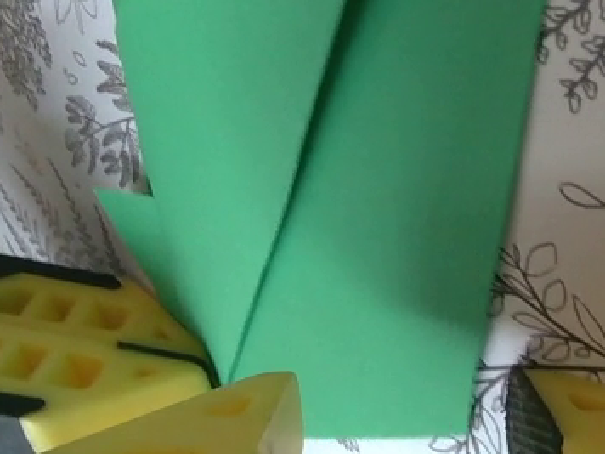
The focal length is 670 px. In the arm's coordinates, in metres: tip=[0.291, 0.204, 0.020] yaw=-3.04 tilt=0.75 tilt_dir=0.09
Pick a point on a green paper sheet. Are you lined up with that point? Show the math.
Green paper sheet: at (347, 45)
Going straight down, the gripper lands at: (454, 362)
Error right in the picture ~ -0.017 m
Error up in the picture ~ 0.046 m
Picture right, in the arm's axes = (cos(yaw), sin(yaw)) = (cos(-3.04), sin(-3.04)) = (-0.995, -0.101)
Picture up, in the arm's axes = (-sin(yaw), cos(yaw)) = (0.101, -0.995)
Move = error right * picture right + error up * picture up = -0.017 * (-0.995, -0.101) + 0.046 * (0.101, -0.995) = (0.022, -0.044) m
Target = tip + move = (0.291, 0.204) + (0.022, -0.044) = (0.313, 0.160) m
Distance to move = sqrt(0.022**2 + (-0.044)**2) = 0.049 m
Lined up (within 0.02 m)? 0.049 >= 0.02, so no
